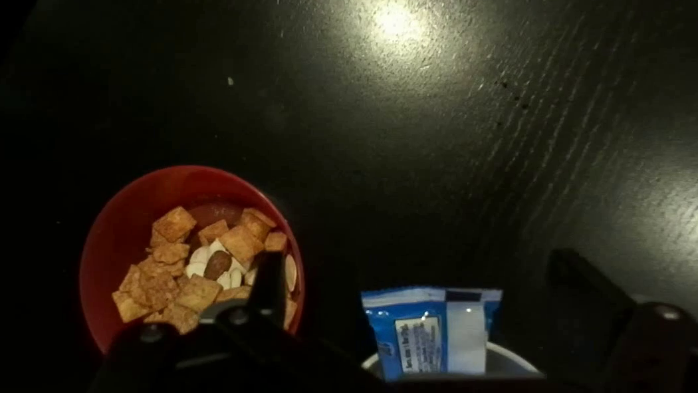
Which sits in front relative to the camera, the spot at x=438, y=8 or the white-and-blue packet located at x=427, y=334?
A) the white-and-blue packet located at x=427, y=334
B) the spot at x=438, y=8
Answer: A
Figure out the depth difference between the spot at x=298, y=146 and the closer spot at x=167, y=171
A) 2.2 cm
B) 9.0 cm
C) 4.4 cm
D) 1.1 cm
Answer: C
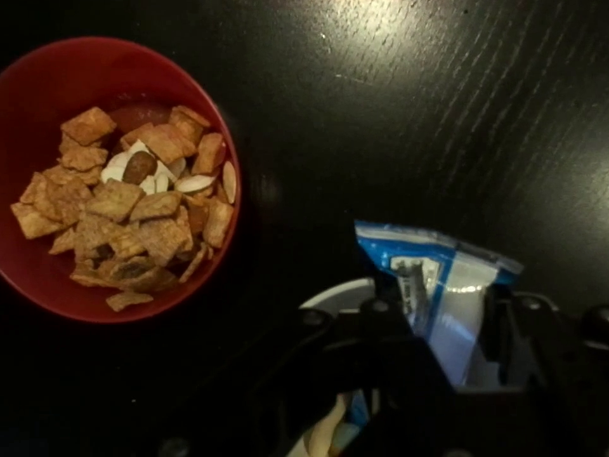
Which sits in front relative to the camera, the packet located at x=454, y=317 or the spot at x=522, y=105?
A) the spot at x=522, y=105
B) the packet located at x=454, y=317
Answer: B
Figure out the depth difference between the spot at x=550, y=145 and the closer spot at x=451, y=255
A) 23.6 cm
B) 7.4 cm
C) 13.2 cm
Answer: B
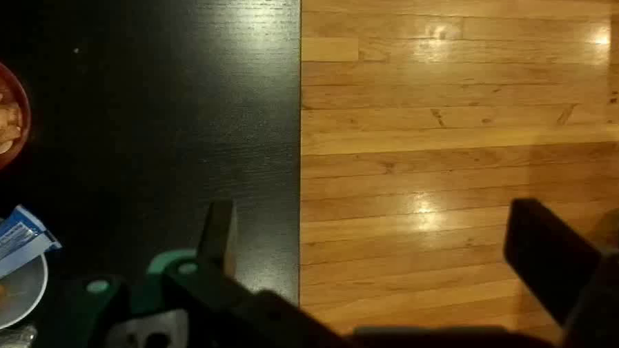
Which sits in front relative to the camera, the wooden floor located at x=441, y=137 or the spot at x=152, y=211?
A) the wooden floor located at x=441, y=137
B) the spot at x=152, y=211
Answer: B
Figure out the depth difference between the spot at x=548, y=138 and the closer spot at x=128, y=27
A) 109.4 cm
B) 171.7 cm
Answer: A
